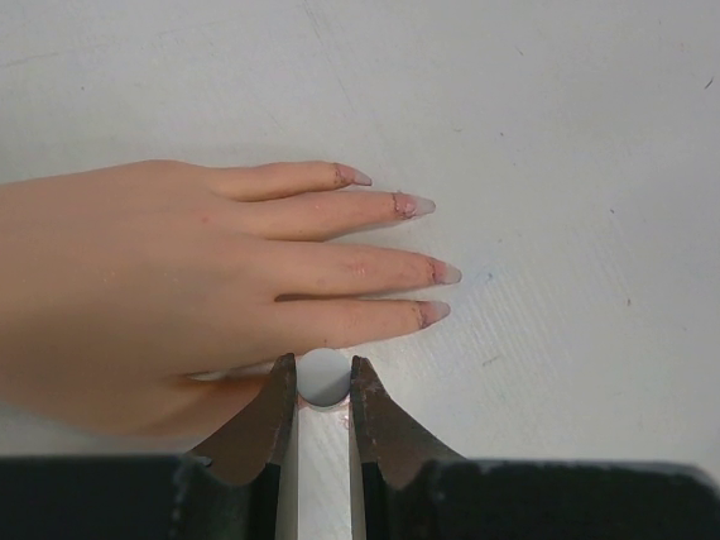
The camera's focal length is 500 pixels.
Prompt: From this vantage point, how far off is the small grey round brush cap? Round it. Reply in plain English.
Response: The depth of the small grey round brush cap is 5 in.

